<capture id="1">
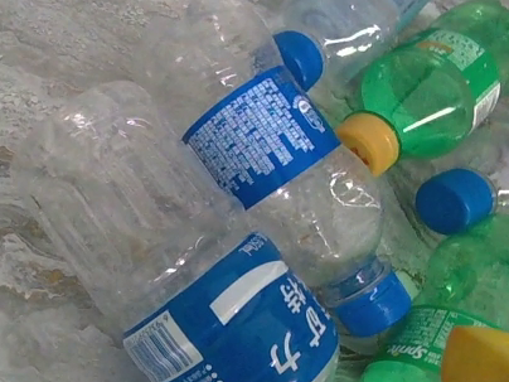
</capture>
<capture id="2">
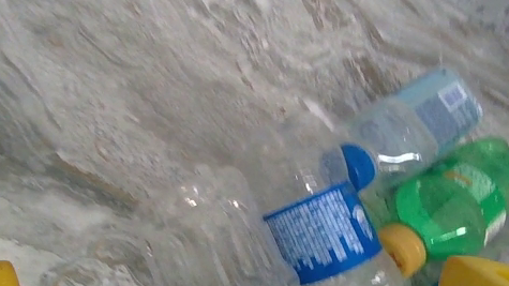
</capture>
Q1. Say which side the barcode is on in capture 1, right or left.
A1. Left.

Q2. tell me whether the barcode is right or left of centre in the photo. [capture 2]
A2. Right.

